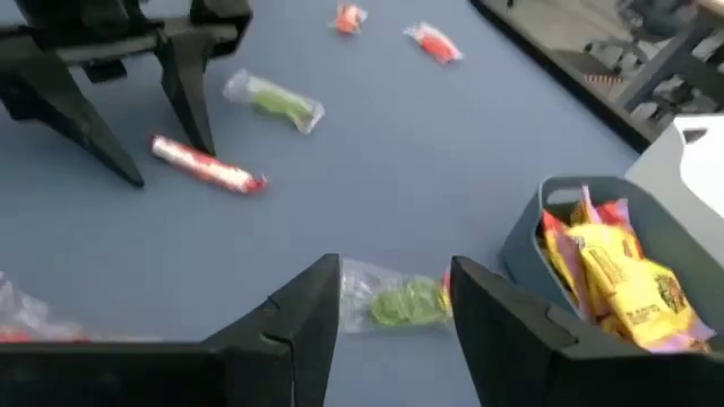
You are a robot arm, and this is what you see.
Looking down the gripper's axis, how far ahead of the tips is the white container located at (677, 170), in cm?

18 centimeters

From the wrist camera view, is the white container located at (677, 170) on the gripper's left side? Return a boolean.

False

